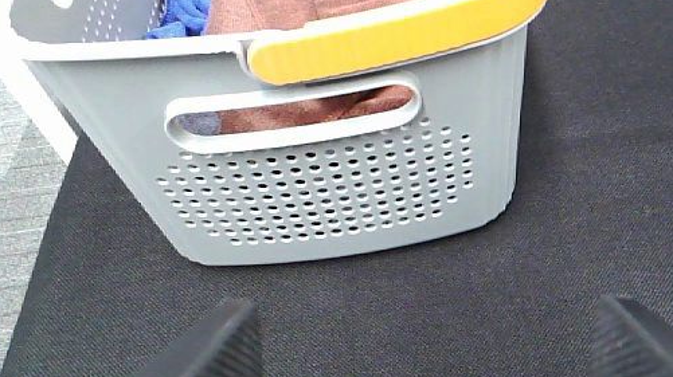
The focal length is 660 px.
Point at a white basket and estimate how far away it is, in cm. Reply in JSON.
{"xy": [415, 173], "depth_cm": 37.6}
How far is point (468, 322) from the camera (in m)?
0.397
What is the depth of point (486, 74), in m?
0.325
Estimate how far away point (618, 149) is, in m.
0.469
